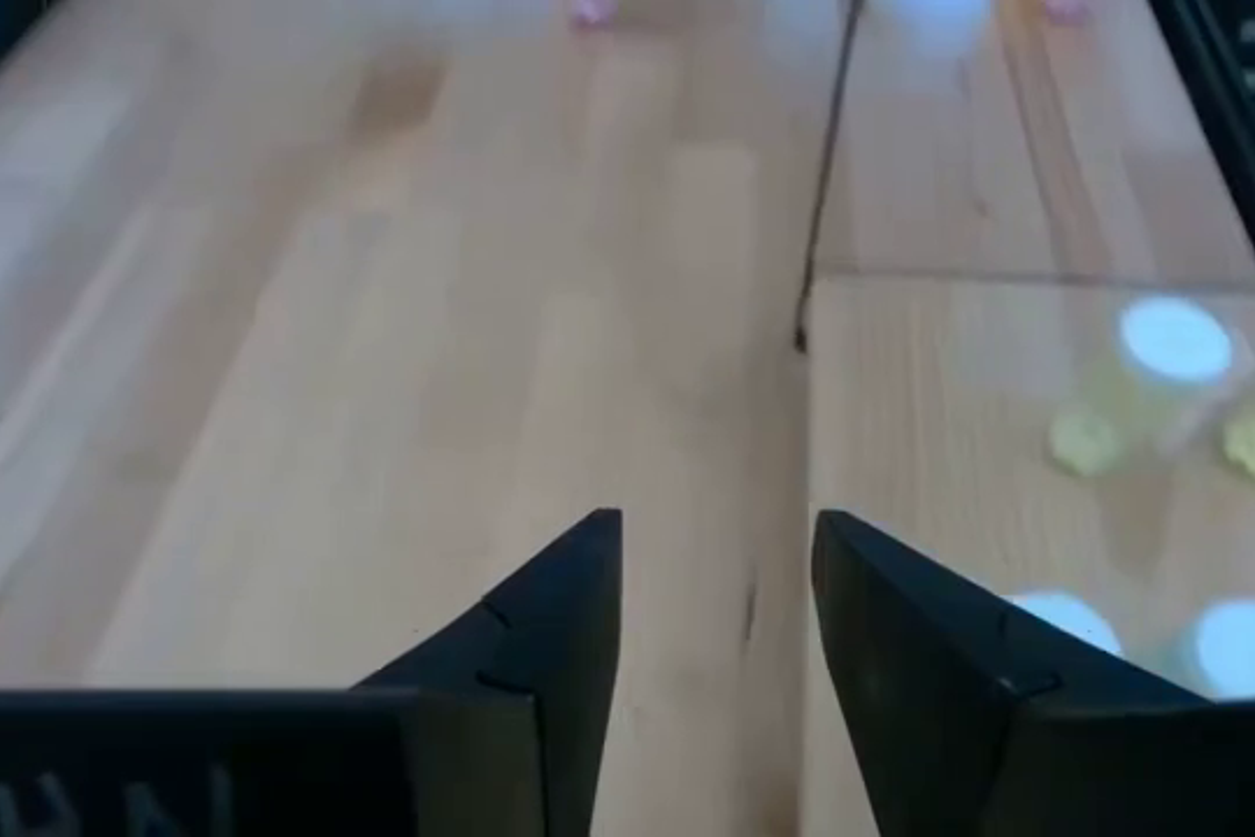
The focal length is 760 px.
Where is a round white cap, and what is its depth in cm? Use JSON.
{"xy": [1177, 338], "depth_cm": 19.7}
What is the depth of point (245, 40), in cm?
47.9
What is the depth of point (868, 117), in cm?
41.4
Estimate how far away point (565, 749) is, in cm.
7.0
